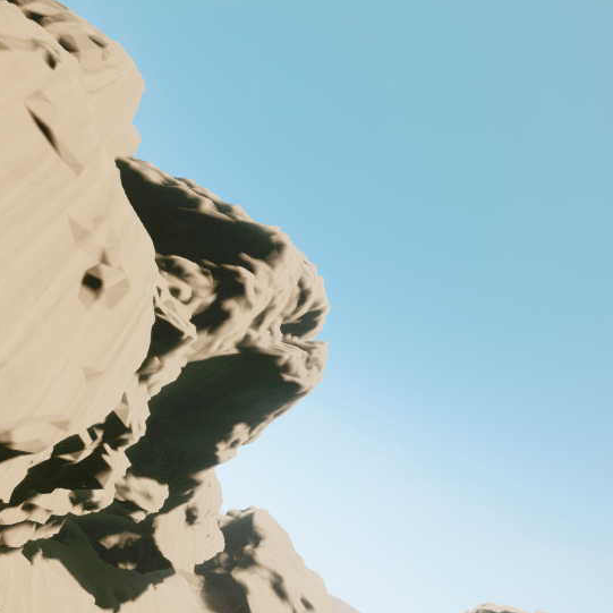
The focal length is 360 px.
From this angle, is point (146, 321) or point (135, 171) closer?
point (146, 321)

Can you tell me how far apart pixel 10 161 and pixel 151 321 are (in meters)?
7.28

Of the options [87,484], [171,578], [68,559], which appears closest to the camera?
[87,484]

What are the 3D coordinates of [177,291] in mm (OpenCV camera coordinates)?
(-8891, -953, 24320)

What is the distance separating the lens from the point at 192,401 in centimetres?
3434

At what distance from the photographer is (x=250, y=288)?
29.1 metres

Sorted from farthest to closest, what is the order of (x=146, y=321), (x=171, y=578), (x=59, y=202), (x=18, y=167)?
(x=171, y=578) > (x=146, y=321) > (x=59, y=202) > (x=18, y=167)

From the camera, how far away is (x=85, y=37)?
17817mm

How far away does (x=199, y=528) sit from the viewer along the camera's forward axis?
45.8m

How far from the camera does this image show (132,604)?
36.2 m

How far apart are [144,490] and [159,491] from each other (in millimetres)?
1628

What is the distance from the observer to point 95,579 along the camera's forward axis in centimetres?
3468

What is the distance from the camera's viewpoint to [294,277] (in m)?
36.8

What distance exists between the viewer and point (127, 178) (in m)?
28.1

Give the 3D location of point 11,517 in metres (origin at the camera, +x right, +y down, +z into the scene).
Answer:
(-16.02, 11.45, 18.21)

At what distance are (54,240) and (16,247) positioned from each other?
110cm

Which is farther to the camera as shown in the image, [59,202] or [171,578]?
[171,578]

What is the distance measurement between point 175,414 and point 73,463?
56.6ft

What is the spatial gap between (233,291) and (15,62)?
19992 millimetres

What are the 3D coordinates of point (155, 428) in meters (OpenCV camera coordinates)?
(-15.19, 12.31, 34.90)

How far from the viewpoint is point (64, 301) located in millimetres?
10101

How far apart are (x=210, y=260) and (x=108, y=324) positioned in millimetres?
17076
